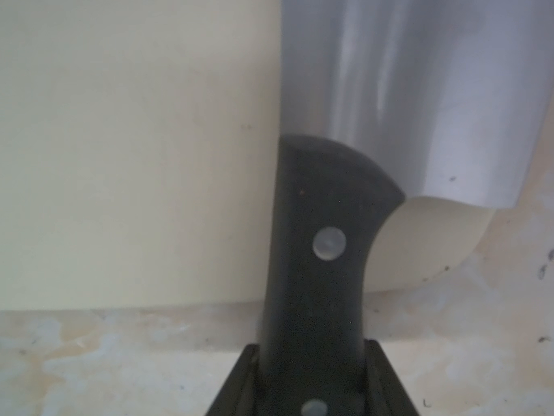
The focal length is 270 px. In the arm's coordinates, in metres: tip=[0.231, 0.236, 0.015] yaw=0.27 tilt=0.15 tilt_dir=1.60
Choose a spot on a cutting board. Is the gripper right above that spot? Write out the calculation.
Cutting board: at (90, 102)
Going straight down, the gripper lands at: (308, 339)
Error right in the image: about -0.052 m
Error up in the image: about 0.074 m
Image right, in the arm's axes = (cos(yaw), sin(yaw)) = (cos(0.27), sin(0.27)) = (0.964, 0.267)
Image up, in the arm's axes = (-sin(yaw), cos(yaw)) = (-0.267, 0.964)
Move = error right * image right + error up * image up = -0.052 * (0.964, 0.267) + 0.074 * (-0.267, 0.964) = (-0.070, 0.057) m
Target = tip + move = (0.231, 0.236) + (-0.070, 0.057) = (0.161, 0.293) m
Distance to move = sqrt((-0.070)^2 + 0.057^2) = 0.090 m
Lined up (within 0.02 m)? 0.090 >= 0.02, so no
